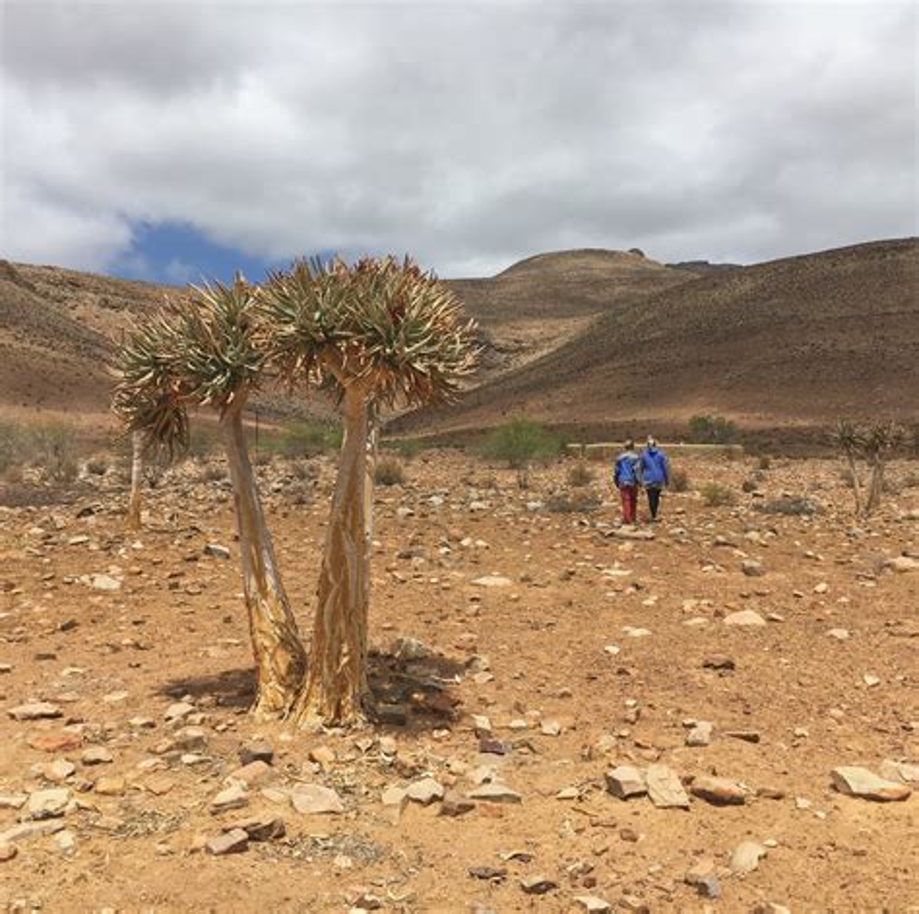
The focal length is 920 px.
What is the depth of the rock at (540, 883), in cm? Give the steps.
Edges: (519, 886), (557, 883)
Physical size ≈ 17.2 cm
Size in pixels = √((557 - 519)² + (886 - 883)²) = 38 px
Distance from the camera = focal length × physical size / size in pixels = 920 × 17.2 / 38 = 416.4 cm
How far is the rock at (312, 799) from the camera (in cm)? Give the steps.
Edges: (289, 800), (340, 798)
Physical size ≈ 28.2 cm
Size in pixels = √((340 - 289)² + (800 - 798)²) = 51 px
Distance from the camera = focal length × physical size / size in pixels = 920 × 28.2 / 51 = 508.7 cm
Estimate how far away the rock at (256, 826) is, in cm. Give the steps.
Edges: (227, 829), (285, 825)
Physical size ≈ 30.0 cm
Size in pixels = √((285 - 227)² + (829 - 825)²) = 58 px
Distance from the camera = focal length × physical size / size in pixels = 920 × 30.0 / 58 = 475.9 cm
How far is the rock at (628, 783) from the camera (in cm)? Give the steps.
Edges: (604, 782), (646, 782)
Physical size ≈ 23.2 cm
Size in pixels = 646 - 604 = 42 px
Distance from the camera = focal length × physical size / size in pixels = 920 × 23.2 / 42 = 508.2 cm
